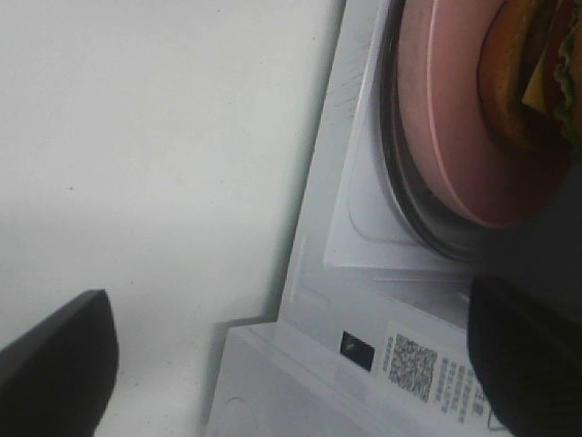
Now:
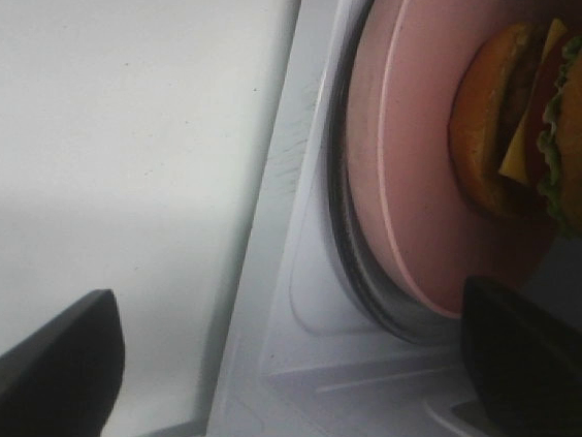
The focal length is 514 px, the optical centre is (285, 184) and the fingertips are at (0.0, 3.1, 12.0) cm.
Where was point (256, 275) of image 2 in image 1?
[319, 188]
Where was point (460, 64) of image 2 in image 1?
[487, 15]
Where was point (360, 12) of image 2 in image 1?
out of view
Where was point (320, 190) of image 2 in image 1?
[372, 118]
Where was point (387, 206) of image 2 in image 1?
[433, 119]
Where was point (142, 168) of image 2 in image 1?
[228, 98]
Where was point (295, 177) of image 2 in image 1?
[353, 105]
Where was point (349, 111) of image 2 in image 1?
[400, 45]
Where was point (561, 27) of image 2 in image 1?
out of view
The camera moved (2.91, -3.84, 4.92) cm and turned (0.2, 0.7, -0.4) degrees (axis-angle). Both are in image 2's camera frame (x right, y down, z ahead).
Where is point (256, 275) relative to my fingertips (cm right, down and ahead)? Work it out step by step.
Match in image 1: (319, 188)
Lens distortion: small
Without the rotation = (319, 188) rotated by (-0.2, -0.7, 0.4) degrees = (313, 190)
Disparity in y = 190 - 275 = -85 px
Pixels from centre = 190 - 184 = 6 px
Depth = (focal length × move down - pixels from centre × move ahead) / disparity = (514 × (-3.84) - 6 × 4.92) / (-85) = (-1973.76 - 29.52) / (-85) = -2003.28 / (-85) = 23.6 cm
Right of the camera = (x - centre x) × depth / focal length = (256 - 285) × 23.6 / 514 = -1.3 cm
Down from the camera = (y - centre y) × depth / focal length = (275 - 184) × 23.6 / 514 = 4.2 cm
Offset = (right, down, depth) - fingertips = (-1.3, 4.2, 23.6) - (0.0, 3.1, 12.0) = (-1.3, 1.1, 11.6) cm
Would closing now pinch that exact spot? no
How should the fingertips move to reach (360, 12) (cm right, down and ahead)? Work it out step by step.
Match in image 1: out of view, so can't triangulate
Estimated depth ≈ 23.0 cm
Right of the camera = (x - centre x) × depth / focal length = (360 - 285) × 23.0 / 514 = 3.4 cm
Down from the camera = (y - centre y) × depth / focal length = (12 - 184) × 23.0 / 514 = -7.7 cm
Offset = (right, down, depth) - fingertips = (3.4, -7.7, 23.0) - (0.0, 3.1, 12.0) = (3.4, -10.8, 11.0) cm
Would closing now pinch that exact spot? no
